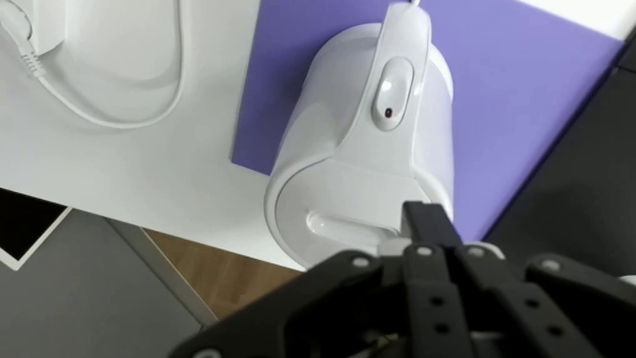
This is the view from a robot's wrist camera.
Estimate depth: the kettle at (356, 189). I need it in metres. Somewhere near 0.272m.
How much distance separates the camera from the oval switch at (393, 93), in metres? Maybe 0.241m.
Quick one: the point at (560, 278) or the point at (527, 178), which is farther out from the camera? The point at (527, 178) sits farther back.
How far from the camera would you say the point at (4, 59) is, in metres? Maybe 0.489m.
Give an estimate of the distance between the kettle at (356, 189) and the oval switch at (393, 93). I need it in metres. Approximately 0.063m.
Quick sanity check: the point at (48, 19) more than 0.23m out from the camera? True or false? true
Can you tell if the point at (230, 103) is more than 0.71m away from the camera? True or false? false
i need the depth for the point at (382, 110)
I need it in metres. Looks like 0.242m.
